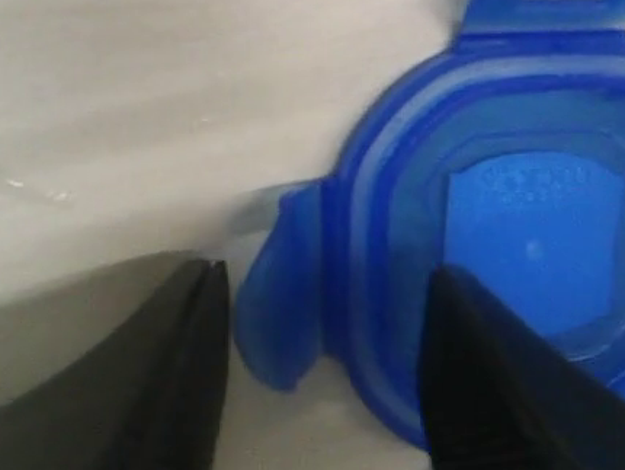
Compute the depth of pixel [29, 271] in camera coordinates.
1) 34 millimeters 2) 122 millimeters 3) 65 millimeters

2)

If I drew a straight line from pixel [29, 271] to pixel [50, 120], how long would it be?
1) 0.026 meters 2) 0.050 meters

1)

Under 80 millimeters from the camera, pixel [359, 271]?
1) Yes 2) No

2)

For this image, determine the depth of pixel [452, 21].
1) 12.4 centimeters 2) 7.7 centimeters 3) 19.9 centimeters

1)

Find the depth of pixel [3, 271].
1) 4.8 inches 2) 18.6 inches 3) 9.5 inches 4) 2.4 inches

1)

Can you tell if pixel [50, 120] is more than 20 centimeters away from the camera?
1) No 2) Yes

1)

